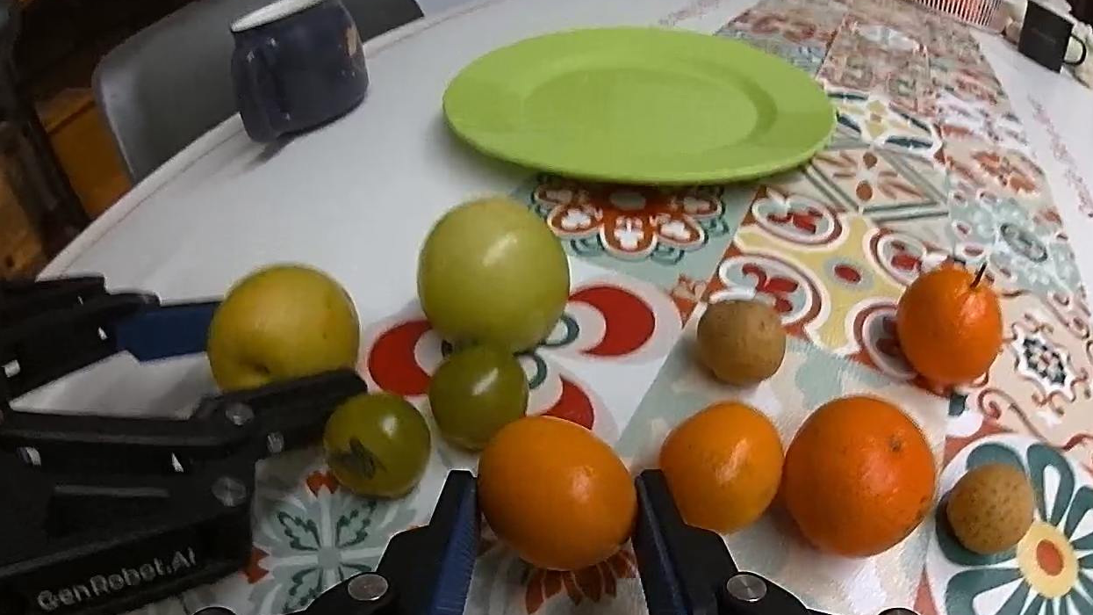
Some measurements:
Q: In photo terms, if a rope tied to the brown kiwi is pulled leftwards, does the brown kiwi move away from the centre or toward the centre?
A: Toward the centre.
Q: Would a hand coming straight in from the right edge of the frame pass the brown kiwi's horizontal position before reaching the orange at (557, 491)'s?
A: Yes.
Q: Would sliding the small tan fruit at (988, 509) a little leftward in the image bring it nearer to the orange at (557, 491)?
A: Yes.
